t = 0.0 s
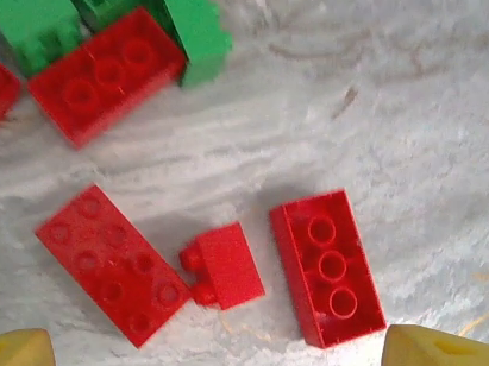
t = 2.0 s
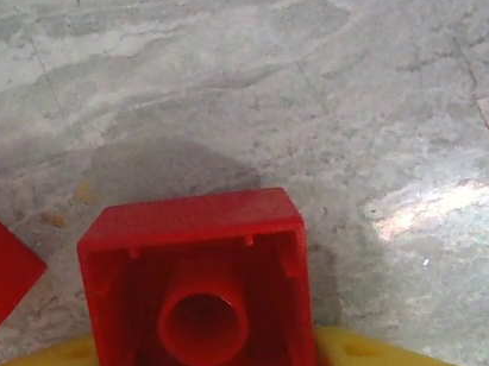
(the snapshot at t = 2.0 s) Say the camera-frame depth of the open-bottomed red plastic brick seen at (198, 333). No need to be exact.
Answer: It's roughly 7 cm from the lens.
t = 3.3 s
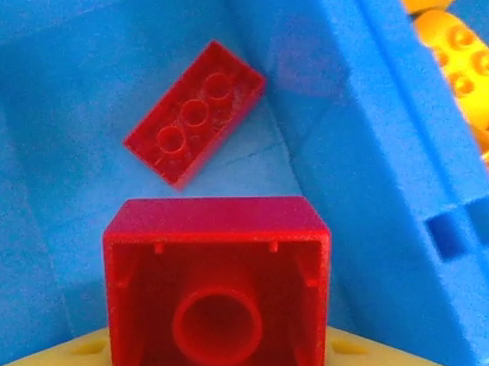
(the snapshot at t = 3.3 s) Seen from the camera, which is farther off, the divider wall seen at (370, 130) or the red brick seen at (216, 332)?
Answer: The divider wall, it's more distant.
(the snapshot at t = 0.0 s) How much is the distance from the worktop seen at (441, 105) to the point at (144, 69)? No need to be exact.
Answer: It comes to 17 cm.
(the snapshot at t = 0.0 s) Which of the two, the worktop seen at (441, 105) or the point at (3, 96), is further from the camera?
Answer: The worktop seen at (441, 105) is the more distant one.
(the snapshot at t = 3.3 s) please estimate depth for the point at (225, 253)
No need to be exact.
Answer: The camera is 7 cm from the point at (225, 253).
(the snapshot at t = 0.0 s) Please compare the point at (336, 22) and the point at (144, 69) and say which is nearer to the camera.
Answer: The point at (144, 69) is the nearer one.
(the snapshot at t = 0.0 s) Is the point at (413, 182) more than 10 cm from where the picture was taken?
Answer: Yes
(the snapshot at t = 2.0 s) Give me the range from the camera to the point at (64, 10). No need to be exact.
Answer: About 8 cm.
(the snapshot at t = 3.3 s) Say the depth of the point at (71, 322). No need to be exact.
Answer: Roughly 22 cm from the viewpoint.
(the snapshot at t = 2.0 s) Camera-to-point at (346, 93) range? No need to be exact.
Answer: 8 cm from the camera.
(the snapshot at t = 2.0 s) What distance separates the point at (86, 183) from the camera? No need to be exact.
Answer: It's roughly 8 cm from the lens.
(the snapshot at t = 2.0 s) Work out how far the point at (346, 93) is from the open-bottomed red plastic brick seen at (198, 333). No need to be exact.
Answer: approx 5 cm
